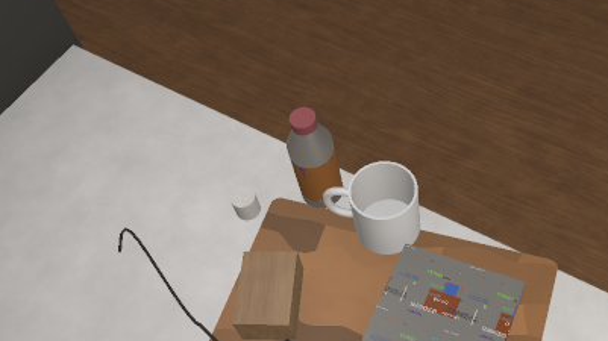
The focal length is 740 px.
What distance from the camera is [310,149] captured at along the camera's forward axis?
854mm

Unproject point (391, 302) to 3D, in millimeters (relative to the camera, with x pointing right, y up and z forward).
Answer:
(99, -149, 821)

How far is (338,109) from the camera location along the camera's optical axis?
2053 mm

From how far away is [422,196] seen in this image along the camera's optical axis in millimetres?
1847

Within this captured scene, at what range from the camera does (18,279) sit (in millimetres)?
962

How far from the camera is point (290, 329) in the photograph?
0.822 m

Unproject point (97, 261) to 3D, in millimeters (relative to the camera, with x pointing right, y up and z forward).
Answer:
(-257, -116, 958)

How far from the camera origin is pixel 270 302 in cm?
83.0

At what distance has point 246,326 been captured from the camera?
82.5cm

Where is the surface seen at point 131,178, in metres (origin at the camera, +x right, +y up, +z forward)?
(-0.229, -0.012, 1.026)

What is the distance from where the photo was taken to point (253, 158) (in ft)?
3.314

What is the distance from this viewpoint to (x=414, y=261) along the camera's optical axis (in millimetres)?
846
